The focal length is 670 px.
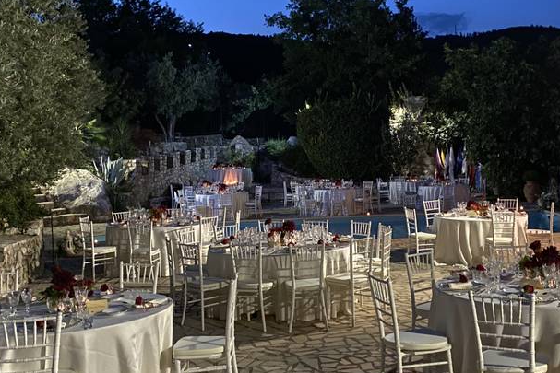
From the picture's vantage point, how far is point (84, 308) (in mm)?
4898

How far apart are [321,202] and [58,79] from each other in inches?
386

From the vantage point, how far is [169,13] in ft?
134

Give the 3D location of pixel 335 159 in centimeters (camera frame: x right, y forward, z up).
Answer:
(202, 2423, 97)

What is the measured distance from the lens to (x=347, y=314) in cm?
792

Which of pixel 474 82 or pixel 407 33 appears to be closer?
pixel 474 82

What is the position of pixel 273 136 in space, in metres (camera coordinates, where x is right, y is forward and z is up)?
(-0.41, 45.45, 3.37)

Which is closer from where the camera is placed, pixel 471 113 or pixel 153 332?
pixel 153 332

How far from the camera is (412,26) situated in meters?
29.4

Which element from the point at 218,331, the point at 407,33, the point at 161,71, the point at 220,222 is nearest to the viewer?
the point at 218,331

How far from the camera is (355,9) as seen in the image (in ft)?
93.3

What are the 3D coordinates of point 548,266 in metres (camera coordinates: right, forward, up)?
(2.04, 4.96, -0.61)

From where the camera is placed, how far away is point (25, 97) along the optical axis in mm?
9784

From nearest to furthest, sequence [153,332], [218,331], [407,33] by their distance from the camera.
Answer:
1. [153,332]
2. [218,331]
3. [407,33]

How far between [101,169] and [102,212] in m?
1.87

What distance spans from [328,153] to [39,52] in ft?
50.5

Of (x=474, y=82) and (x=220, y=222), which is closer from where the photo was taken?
(x=220, y=222)

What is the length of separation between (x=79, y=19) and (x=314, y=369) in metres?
8.69

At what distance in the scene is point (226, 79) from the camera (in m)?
42.9

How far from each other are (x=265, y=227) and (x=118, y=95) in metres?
24.6

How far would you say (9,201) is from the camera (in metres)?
11.8

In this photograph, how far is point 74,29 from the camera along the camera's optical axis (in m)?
12.2

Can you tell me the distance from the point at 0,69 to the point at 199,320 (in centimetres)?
349
